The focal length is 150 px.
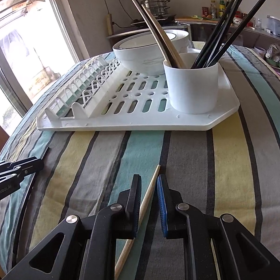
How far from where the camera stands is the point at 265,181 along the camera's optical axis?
102 mm

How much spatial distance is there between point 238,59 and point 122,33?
3.571 feet

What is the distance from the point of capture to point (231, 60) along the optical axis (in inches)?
10.57

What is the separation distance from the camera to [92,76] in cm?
33.4

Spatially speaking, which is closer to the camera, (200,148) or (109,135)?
(200,148)

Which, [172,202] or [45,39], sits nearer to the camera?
[172,202]

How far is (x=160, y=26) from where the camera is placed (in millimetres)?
153

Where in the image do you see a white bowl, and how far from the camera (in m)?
(146, 53), 0.200 m

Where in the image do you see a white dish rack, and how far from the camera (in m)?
(125, 124), 0.182 m

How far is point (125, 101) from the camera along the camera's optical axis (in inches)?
8.87

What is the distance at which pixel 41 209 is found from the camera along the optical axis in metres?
0.143

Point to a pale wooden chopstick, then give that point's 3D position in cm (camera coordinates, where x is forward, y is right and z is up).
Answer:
(148,192), at (12.9, 0.8, -4.9)

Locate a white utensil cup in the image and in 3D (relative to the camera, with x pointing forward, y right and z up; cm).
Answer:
(192, 86), at (13.8, 5.5, 5.7)

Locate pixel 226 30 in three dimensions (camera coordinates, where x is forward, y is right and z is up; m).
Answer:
(0.113, 0.100, 0.133)

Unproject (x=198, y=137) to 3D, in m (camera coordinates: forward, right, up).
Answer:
(0.158, 0.067, 0.003)

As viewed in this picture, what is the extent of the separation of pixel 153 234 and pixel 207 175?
77 mm

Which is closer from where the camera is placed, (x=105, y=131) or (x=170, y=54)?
(x=170, y=54)

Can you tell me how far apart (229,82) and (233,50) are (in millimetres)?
271

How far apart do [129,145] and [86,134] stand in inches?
3.07

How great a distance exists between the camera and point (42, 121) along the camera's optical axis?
0.841 feet

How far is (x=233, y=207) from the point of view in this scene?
0.100m
